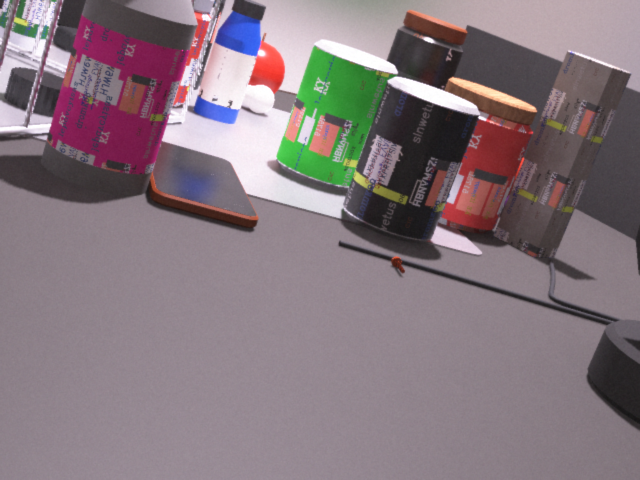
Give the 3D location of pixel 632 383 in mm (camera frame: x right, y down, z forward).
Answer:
(174, 80, 604)

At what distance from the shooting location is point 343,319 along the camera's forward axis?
601 millimetres

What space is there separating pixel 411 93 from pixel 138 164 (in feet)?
0.712

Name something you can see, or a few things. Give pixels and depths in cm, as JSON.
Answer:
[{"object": "can", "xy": [333, 114], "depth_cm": 88.2}, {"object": "bulb", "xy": [258, 98], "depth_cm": 111.5}]

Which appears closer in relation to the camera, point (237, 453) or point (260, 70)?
point (237, 453)

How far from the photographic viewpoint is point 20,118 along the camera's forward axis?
0.775 meters

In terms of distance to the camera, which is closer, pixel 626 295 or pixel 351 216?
pixel 351 216

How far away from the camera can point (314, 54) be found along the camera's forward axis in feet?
2.927

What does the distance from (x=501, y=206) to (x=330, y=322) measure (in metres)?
0.385

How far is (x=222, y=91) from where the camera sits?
1008 mm

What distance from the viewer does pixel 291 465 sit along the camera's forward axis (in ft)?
1.366

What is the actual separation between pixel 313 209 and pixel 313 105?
11.4cm

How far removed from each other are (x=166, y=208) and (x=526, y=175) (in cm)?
36.8

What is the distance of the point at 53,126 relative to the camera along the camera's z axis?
0.681 metres

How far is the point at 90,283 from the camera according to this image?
52.4 cm

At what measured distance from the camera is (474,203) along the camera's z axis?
2.993 feet

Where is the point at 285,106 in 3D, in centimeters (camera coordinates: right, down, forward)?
(-4.0, -15.4, 125.0)

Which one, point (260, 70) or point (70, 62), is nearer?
point (70, 62)
